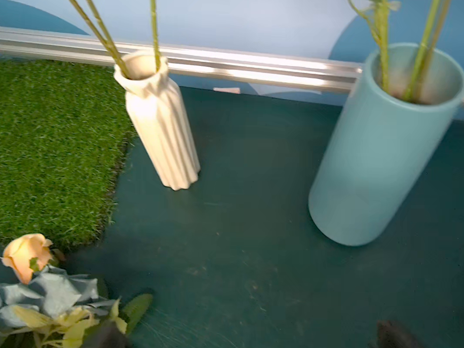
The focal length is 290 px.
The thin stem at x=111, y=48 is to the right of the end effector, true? no
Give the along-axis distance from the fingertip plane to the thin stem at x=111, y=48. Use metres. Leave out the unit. 0.223
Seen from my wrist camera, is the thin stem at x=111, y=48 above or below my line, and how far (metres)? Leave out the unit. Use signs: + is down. -0.066
